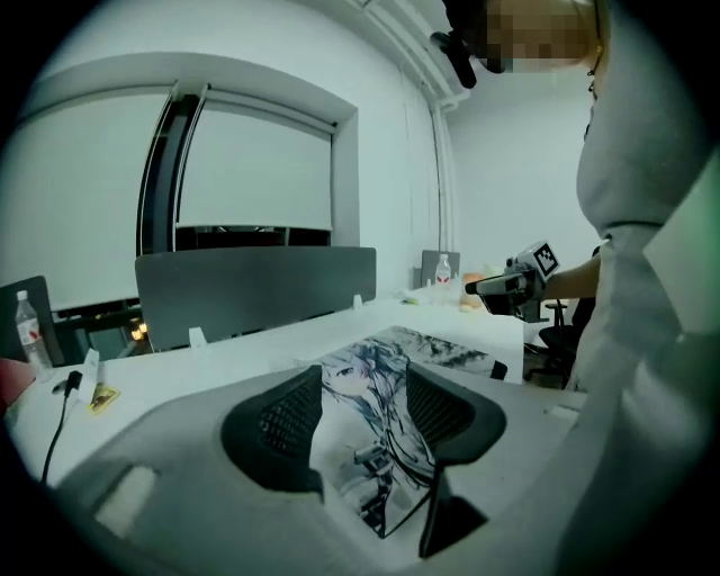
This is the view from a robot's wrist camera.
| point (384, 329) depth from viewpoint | 20 inches |
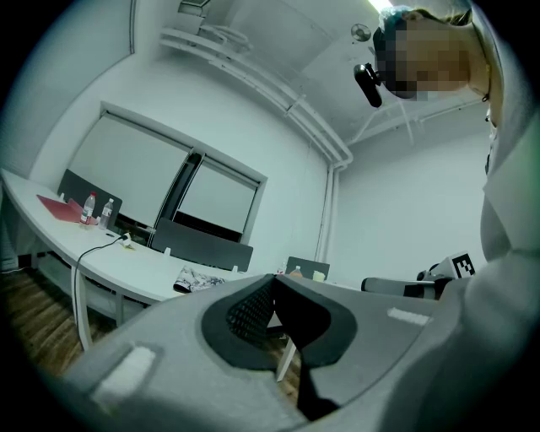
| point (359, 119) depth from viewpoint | 70 inches |
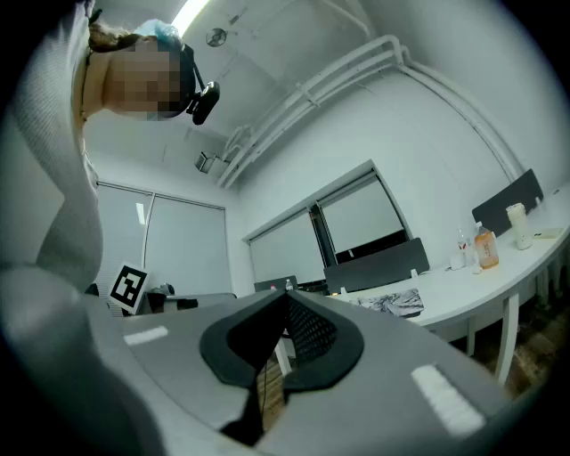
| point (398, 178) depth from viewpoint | 34 inches |
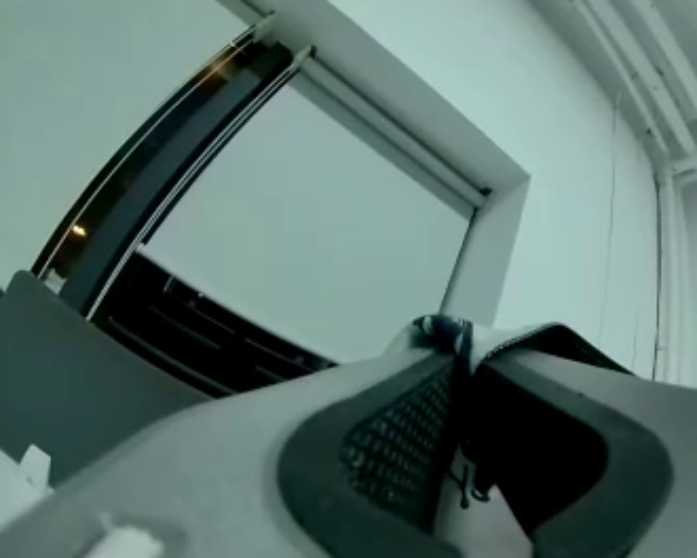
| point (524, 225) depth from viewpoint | 29 inches |
